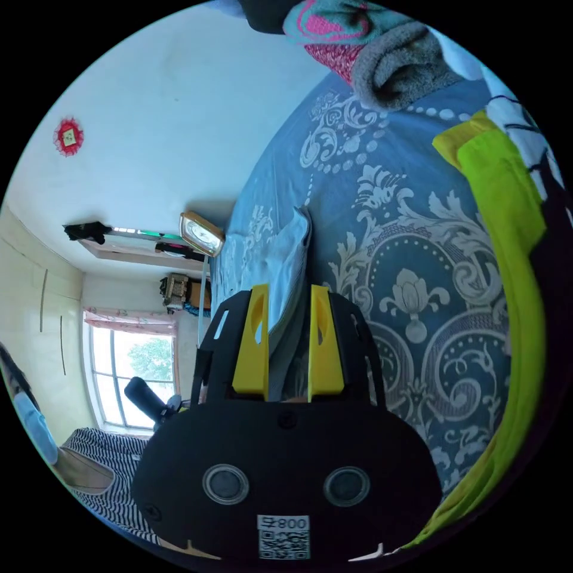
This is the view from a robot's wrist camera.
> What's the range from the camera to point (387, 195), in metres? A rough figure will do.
Approximately 0.17 m.
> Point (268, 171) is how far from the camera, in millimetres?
Approximately 567 mm.
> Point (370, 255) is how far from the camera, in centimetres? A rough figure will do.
Approximately 19 cm.
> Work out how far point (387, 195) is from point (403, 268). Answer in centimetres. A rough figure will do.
Approximately 10 cm.
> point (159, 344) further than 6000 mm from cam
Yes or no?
No.
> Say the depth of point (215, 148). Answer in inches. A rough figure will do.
Approximately 25 in.
